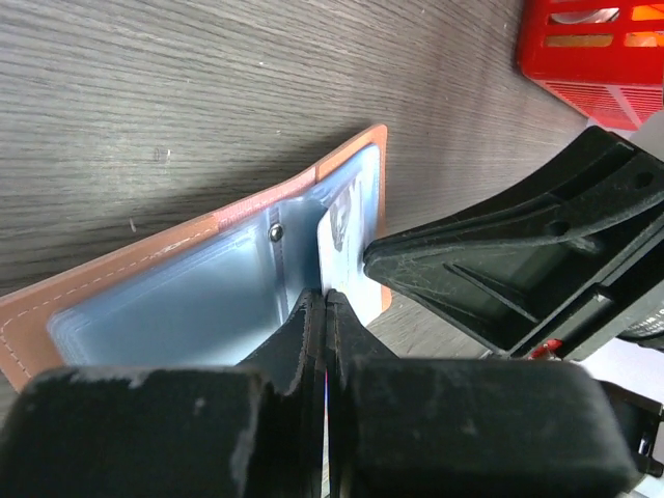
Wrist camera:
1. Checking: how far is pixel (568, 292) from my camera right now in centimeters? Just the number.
16.9
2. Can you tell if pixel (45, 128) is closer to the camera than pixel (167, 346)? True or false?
true
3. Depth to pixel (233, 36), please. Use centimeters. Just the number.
12.4
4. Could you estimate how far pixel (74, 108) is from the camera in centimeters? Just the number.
9.7
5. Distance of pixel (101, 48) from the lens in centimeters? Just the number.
9.8
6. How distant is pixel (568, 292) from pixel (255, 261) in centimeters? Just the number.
12.9
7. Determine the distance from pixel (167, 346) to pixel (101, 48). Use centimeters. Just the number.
8.0
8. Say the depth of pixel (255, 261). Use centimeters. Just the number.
13.6
